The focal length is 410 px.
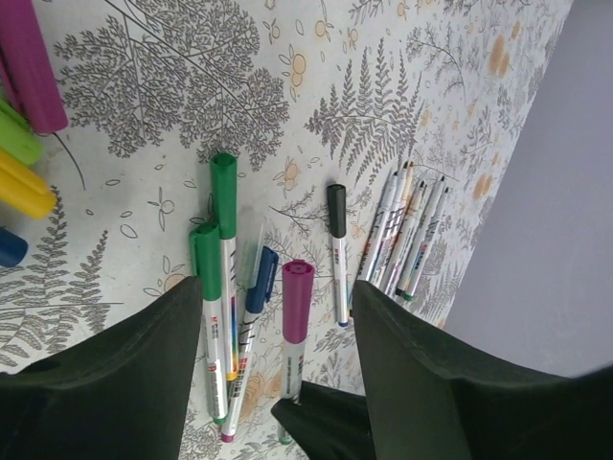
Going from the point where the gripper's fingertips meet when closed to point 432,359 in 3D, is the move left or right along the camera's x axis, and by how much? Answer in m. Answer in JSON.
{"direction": "right", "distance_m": 0.033}

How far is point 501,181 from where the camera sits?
68.7 cm

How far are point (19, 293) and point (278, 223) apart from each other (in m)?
0.141

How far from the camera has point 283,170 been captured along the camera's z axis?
23.9cm

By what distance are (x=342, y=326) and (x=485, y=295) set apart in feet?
1.434

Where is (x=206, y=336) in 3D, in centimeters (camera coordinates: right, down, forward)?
(-5.6, 5.9, 22.5)

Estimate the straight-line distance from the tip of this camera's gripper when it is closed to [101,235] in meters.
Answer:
0.077

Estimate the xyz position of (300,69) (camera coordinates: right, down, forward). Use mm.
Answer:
(-4, -86, 222)

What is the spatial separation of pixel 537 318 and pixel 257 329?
0.561 meters

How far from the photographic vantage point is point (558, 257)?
653mm

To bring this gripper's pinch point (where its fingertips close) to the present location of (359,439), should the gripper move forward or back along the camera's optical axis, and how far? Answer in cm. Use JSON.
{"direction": "forward", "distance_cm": 3.1}

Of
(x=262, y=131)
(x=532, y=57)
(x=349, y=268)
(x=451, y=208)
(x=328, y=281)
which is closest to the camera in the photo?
(x=262, y=131)

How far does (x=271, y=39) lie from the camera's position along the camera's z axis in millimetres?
200

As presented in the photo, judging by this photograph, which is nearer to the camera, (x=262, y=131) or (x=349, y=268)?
(x=262, y=131)

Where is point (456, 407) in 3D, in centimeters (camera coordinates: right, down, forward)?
(2.2, 2.6, 6.1)

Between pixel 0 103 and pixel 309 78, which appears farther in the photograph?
pixel 309 78

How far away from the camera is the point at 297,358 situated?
18.8cm

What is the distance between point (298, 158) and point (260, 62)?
0.209 ft

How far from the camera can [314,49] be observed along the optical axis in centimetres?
22.6

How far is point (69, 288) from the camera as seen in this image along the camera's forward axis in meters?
0.159

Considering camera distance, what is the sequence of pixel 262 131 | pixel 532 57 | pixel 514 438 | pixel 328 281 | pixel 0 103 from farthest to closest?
1. pixel 532 57
2. pixel 328 281
3. pixel 262 131
4. pixel 0 103
5. pixel 514 438

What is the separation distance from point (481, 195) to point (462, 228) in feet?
0.203

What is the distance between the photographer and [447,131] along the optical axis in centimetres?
41.9

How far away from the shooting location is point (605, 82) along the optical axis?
654mm

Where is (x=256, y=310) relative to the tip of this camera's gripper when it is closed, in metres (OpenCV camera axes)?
(-0.021, 0.028, 0.099)

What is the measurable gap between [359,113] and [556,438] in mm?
259

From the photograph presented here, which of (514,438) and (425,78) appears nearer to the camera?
(514,438)
